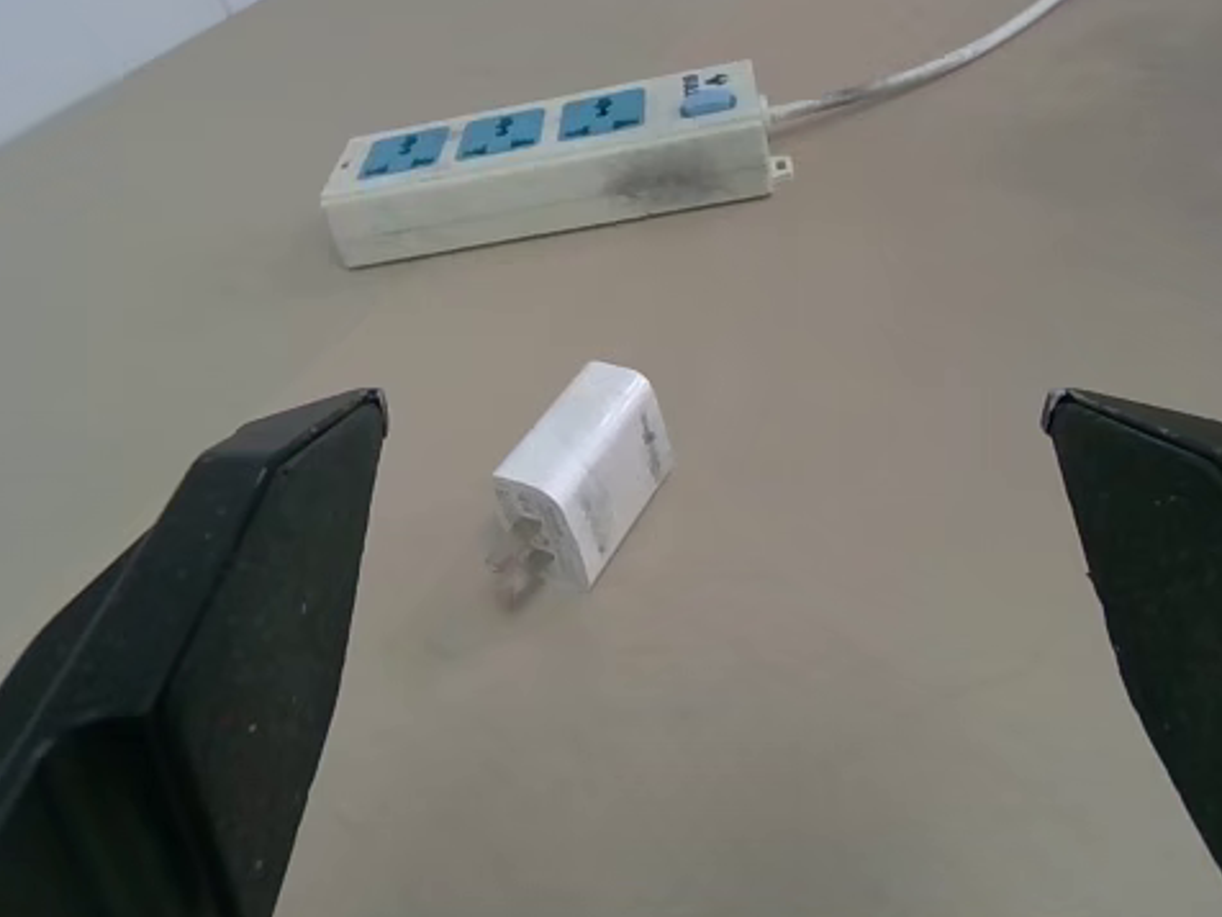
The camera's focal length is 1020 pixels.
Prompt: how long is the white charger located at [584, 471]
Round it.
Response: 6 centimetres

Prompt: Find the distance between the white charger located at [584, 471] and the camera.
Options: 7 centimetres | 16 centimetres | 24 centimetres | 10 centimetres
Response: 24 centimetres

